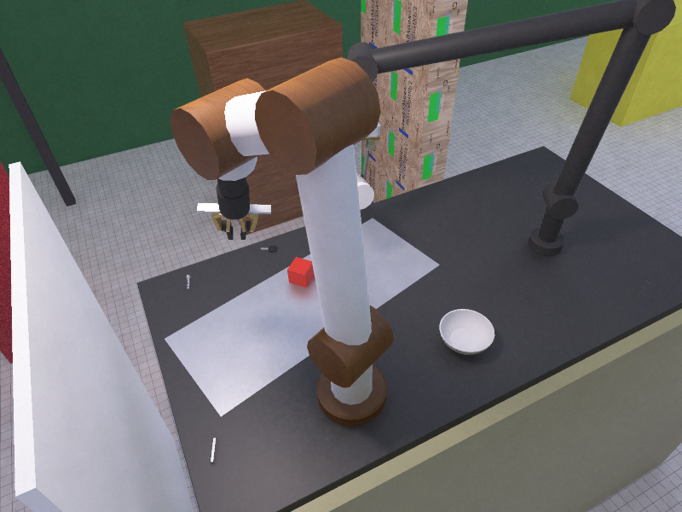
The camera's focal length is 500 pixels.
Question: From this vantage point, how far off is the point at column 595, row 142? Give it in mm. Return JSON.
Answer: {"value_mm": 1098}

Question: camera distance: the point at column 31, row 277 less than the cube at column 300, row 272? Return JSON.
Answer: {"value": true}

Question: How far is the cube at column 300, row 272 located from the bowl at column 466, row 331? Give it in mm. Return JSON.
Answer: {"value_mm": 417}

Question: So is the bowl at column 466, row 331 further from the camera than 3000 mm, would you say? Return JSON.
Answer: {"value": false}

Question: Is the point at column 331, row 419 at less than 2000 mm from the camera? Return JSON.
Answer: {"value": true}

